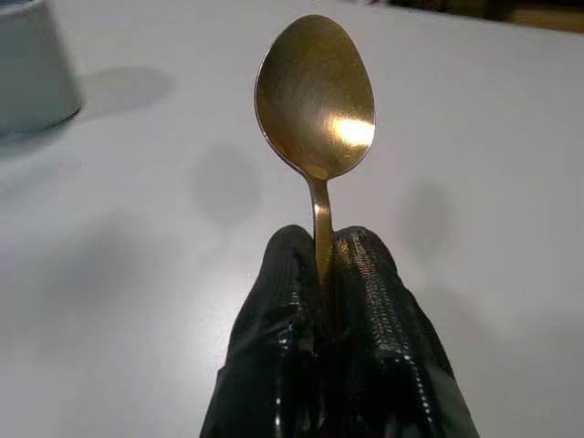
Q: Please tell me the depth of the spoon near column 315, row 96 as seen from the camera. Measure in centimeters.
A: The depth is 12.3cm.
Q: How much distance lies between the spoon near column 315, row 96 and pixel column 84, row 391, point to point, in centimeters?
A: Looks like 16.1cm.
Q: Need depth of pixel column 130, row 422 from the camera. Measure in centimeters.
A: Maybe 15.7cm.
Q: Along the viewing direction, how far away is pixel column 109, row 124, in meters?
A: Looks like 0.305m.
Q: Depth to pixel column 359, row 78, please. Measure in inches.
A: 5.0in from the camera.
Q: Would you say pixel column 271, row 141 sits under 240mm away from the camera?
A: yes
